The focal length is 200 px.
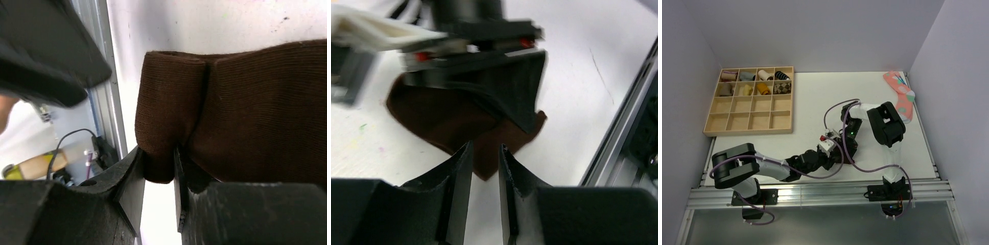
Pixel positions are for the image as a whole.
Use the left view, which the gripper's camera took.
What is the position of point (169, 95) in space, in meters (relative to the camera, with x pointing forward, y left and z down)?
(0.118, -0.001, -0.015)

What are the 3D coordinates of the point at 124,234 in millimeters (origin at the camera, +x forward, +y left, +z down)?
(77, 17, 44)

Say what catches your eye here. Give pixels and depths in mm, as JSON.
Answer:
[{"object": "dark brown sock", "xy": [245, 111], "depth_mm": 100}]

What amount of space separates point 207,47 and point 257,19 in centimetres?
3.0

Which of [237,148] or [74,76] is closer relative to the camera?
[74,76]

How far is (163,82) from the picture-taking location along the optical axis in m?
0.117

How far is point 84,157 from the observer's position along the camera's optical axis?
0.451m

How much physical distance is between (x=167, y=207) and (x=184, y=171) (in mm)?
147

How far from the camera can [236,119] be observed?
10.4 centimetres

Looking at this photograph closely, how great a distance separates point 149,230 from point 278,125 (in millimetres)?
266

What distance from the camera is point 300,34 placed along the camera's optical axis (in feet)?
0.254

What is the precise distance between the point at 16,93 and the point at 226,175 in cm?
11.3

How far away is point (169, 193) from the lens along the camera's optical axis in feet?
0.668

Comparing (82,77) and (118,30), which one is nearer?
(82,77)

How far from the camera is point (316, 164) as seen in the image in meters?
0.084

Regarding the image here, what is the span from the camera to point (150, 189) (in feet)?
0.772

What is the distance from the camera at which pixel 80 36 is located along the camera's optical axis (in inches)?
2.86

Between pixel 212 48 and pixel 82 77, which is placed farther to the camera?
pixel 212 48
